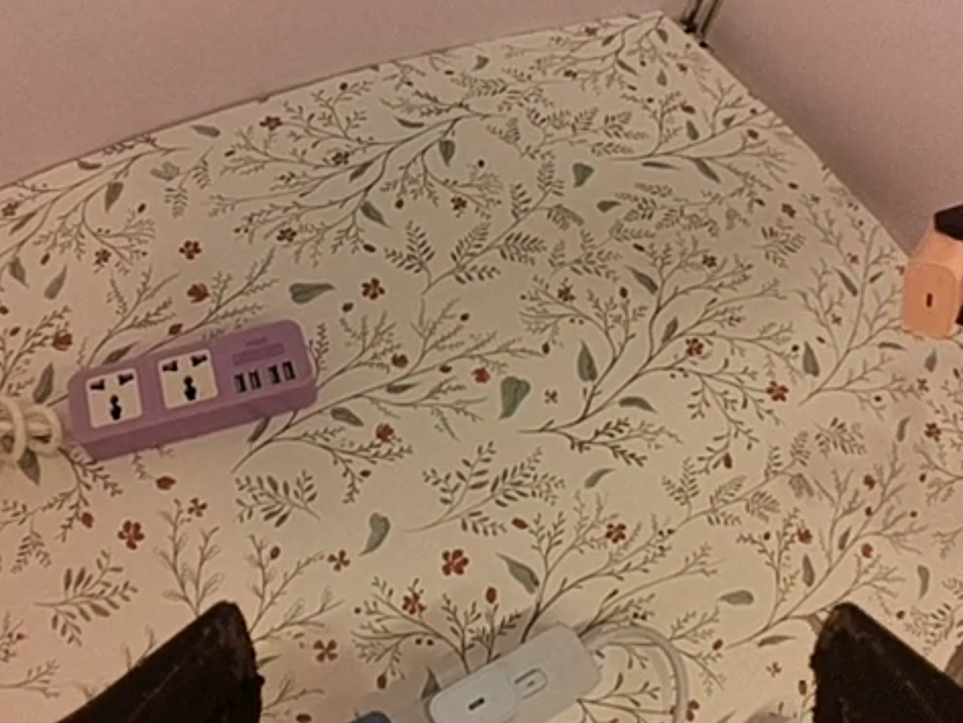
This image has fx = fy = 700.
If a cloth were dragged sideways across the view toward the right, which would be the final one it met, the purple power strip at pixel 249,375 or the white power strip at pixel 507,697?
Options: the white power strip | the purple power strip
the white power strip

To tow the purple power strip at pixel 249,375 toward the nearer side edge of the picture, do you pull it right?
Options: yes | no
no

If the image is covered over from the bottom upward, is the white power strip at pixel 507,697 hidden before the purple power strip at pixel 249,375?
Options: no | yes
yes

